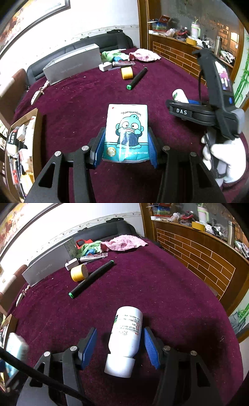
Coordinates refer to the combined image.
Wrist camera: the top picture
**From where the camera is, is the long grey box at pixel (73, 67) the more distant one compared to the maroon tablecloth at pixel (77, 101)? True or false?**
true

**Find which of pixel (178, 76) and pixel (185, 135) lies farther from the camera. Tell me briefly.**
That's pixel (178, 76).

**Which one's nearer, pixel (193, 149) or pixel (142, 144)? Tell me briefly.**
It's pixel (142, 144).

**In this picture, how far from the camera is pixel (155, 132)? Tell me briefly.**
Roughly 0.177 m.

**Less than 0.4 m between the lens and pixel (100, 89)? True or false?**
true

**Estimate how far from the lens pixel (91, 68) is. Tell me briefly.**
That's 0.393 m.

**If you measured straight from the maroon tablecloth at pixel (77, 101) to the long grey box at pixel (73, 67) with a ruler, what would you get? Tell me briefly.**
My estimate is 0.203 m.

